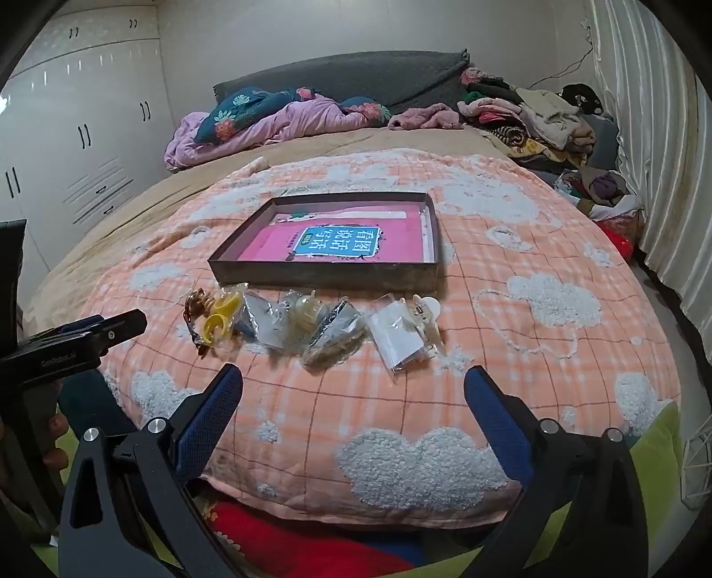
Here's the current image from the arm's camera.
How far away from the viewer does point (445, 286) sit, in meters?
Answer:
About 0.315 m.
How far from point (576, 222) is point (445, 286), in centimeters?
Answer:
Estimated: 36.1 cm.
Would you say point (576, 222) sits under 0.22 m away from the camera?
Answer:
no
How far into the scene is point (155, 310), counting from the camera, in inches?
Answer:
The depth is 13.4 in.
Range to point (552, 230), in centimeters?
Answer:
It's about 38.4 cm away.
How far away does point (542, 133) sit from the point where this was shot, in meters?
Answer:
Estimated at 1.158 m.
